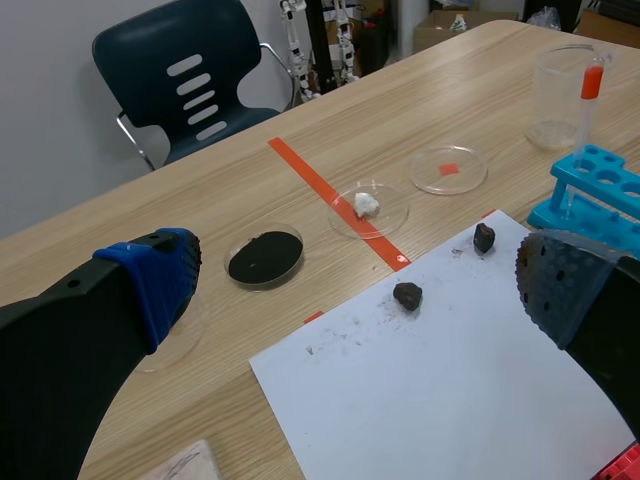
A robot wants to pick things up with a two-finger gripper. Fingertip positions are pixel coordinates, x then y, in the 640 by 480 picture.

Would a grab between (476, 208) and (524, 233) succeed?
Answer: No

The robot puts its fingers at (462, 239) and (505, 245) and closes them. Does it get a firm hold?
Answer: Yes

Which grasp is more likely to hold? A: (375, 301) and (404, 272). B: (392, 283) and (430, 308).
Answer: B

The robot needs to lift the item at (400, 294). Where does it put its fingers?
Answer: [[381, 298], [433, 297]]

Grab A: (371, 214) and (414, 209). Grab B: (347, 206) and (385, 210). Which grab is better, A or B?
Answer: B

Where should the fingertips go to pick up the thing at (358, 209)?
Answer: [[345, 211], [386, 205]]

